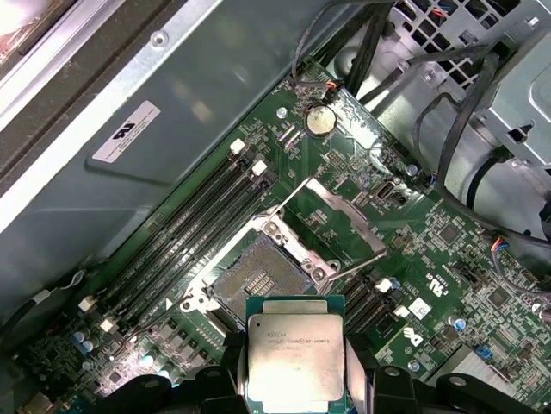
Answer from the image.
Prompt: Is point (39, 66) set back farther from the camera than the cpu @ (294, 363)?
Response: yes

